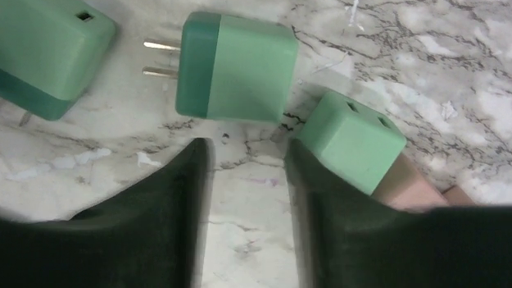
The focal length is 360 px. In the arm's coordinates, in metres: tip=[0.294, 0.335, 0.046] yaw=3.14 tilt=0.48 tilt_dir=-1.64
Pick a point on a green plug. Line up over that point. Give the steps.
Green plug: at (45, 35)
Going straight down, the gripper lands at: (248, 114)
Gap right in the image ~ -0.075 m
Gap up in the image ~ 0.048 m
Image right, in the arm's axes = (cos(yaw), sin(yaw)) = (cos(3.14), sin(3.14)) = (-1.000, 0.002)
Image up, in the arm's axes = (-sin(yaw), cos(yaw)) = (-0.002, -1.000)
Move = gap right * image right + gap up * image up = -0.075 * (-1.000, 0.002) + 0.048 * (-0.002, -1.000) = (0.075, -0.048) m
Goal = tip + move = (0.294, 0.335) + (0.075, -0.048) = (0.369, 0.287) m
Distance to move = sqrt(0.075**2 + (-0.048)**2) = 0.089 m
Lined up already (within 0.02 m)? 0.089 >= 0.02, so no
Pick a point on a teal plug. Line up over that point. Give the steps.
Teal plug: at (237, 52)
Going straight down, the gripper lands at: (248, 114)
Gap right in the image ~ -0.003 m
Gap up in the image ~ 0.040 m
Image right, in the arm's axes = (cos(yaw), sin(yaw)) = (cos(3.14), sin(3.14)) = (-1.000, 0.002)
Image up, in the arm's axes = (-sin(yaw), cos(yaw)) = (-0.002, -1.000)
Move = gap right * image right + gap up * image up = -0.003 * (-1.000, 0.002) + 0.040 * (-0.002, -1.000) = (0.003, -0.040) m
Goal = tip + move = (0.294, 0.335) + (0.003, -0.040) = (0.297, 0.295) m
Distance to move = sqrt(0.003**2 + (-0.040)**2) = 0.040 m
Lined up already (within 0.02 m)? 0.040 >= 0.02, so no
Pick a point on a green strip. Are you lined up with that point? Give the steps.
Green strip: at (201, 25)
Going straight down, the gripper lands at: (248, 114)
Gap right in the image ~ -0.016 m
Gap up in the image ~ 0.050 m
Image right, in the arm's axes = (cos(yaw), sin(yaw)) = (cos(3.14), sin(3.14)) = (-1.000, 0.002)
Image up, in the arm's axes = (-sin(yaw), cos(yaw)) = (-0.002, -1.000)
Move = gap right * image right + gap up * image up = -0.016 * (-1.000, 0.002) + 0.050 * (-0.002, -1.000) = (0.016, -0.050) m
Goal = tip + move = (0.294, 0.335) + (0.016, -0.050) = (0.310, 0.285) m
Distance to move = sqrt(0.016**2 + (-0.050)**2) = 0.052 m
Lined up (within 0.02 m)? 0.052 >= 0.02, so no
